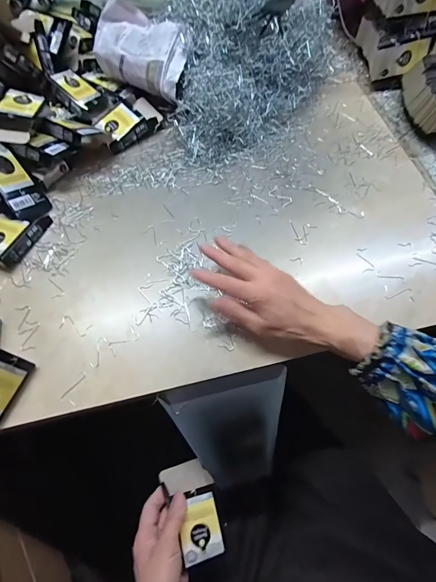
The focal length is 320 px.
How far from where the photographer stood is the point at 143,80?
0.49m

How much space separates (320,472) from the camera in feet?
1.62

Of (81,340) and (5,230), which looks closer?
(81,340)

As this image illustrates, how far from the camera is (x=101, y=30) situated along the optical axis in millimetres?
504

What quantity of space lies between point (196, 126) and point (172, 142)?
2.01 inches

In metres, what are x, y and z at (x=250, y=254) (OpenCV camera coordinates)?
(0.038, -0.043, 0.382)

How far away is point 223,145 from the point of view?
1.634ft

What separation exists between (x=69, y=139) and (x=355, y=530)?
26.37 inches

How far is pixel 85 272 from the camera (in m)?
0.42

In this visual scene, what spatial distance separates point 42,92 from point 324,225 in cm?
47.4

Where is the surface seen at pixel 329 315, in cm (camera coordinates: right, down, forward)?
(11.6, 2.5, 33.8)

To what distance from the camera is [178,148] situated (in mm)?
507

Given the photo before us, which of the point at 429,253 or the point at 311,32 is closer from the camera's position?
the point at 429,253

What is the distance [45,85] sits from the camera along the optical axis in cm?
49.8

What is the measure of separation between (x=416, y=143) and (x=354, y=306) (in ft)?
1.00

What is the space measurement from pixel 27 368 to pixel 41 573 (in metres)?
0.33

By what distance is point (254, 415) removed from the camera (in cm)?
39.3

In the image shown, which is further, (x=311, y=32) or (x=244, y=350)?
(x=311, y=32)

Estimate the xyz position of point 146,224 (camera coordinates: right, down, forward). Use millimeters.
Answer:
(-98, -91, 449)

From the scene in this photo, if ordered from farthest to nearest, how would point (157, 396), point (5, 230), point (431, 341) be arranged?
point (5, 230)
point (157, 396)
point (431, 341)

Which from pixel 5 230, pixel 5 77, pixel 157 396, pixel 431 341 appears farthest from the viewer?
pixel 5 77

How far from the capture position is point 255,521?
1.561 ft

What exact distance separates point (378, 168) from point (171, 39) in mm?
369
